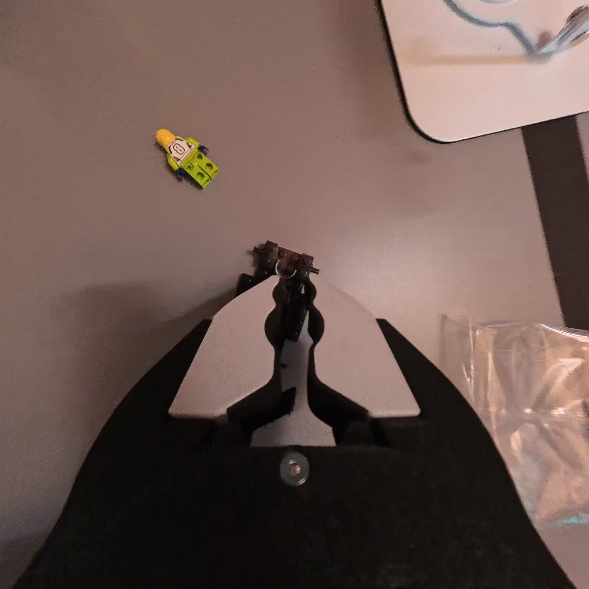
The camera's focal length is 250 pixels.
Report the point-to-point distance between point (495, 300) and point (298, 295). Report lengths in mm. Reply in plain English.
Roughly 147 millimeters in a straight line.
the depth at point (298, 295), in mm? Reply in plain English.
The camera is 162 millimeters from point (298, 295).
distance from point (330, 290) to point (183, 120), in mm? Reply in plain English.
~150 millimeters
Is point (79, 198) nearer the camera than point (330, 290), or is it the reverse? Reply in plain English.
Pretty sure it's point (330, 290).
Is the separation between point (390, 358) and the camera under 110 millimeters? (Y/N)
Y.
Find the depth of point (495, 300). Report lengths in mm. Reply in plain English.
About 183 millimeters.
